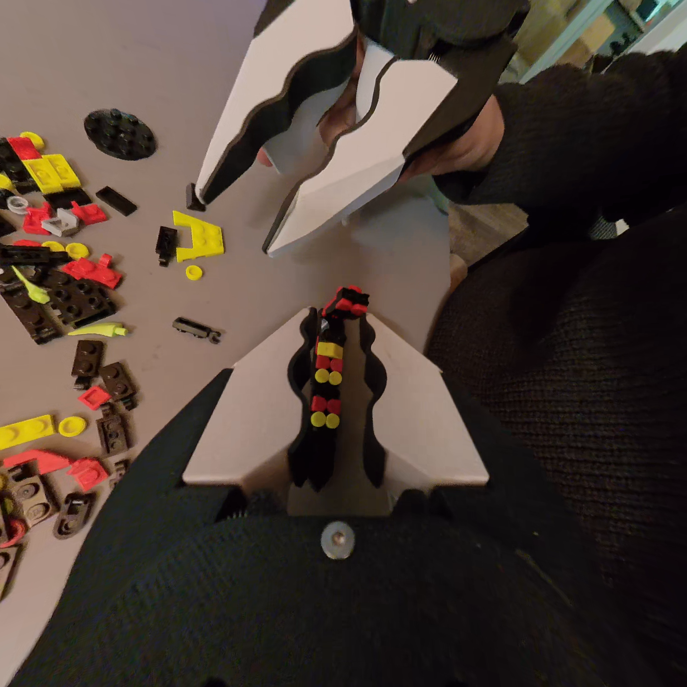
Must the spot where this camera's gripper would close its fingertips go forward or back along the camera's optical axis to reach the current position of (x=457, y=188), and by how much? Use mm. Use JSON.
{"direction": "forward", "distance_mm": 109}

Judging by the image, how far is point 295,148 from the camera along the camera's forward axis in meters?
0.152

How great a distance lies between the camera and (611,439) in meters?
0.129

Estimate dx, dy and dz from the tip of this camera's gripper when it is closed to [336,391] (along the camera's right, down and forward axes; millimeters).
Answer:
(-4, 42, 14)

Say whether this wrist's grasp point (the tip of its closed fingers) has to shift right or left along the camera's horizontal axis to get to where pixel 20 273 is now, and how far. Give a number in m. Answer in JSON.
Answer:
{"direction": "left", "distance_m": 0.137}

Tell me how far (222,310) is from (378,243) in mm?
136

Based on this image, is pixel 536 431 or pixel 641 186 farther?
pixel 641 186

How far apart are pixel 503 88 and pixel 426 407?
0.859ft

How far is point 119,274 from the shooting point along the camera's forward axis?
0.139m

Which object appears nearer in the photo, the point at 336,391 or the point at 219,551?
the point at 219,551

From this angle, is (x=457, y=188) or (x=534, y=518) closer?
(x=534, y=518)

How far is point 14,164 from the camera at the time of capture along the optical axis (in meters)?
0.134

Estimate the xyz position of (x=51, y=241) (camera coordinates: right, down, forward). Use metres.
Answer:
(-0.135, -0.047, 0.133)

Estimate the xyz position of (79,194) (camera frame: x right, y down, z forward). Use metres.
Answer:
(-0.131, -0.074, 0.143)

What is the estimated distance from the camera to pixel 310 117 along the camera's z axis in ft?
0.470

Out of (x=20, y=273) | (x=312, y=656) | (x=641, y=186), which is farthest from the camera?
(x=641, y=186)

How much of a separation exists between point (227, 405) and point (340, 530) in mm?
47

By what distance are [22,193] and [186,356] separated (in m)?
0.104

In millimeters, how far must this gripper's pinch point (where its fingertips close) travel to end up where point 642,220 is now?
307

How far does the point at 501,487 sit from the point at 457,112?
0.134 m

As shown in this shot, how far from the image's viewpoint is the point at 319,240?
207 millimetres

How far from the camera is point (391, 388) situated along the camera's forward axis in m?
0.089

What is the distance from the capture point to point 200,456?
6.8cm

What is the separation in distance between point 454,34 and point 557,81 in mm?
172

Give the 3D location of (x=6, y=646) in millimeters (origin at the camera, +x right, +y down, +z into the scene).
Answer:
(-109, 98, 93)

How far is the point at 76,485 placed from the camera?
11.2cm

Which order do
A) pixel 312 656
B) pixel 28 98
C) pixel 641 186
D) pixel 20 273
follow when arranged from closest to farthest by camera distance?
pixel 312 656
pixel 20 273
pixel 28 98
pixel 641 186
